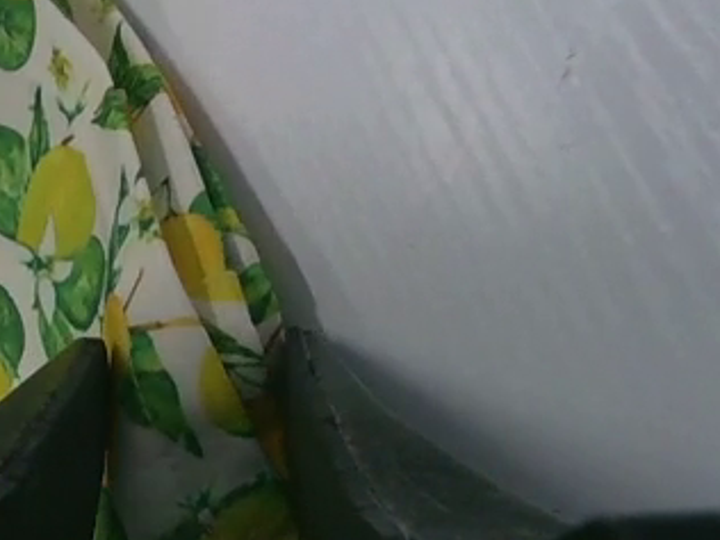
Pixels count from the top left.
Estimate depth: the spot at (541, 187).
0.123 m.
Estimate depth: the spot at (570, 201).
0.121 m.
Estimate depth: the spot at (614, 99).
0.117 m.
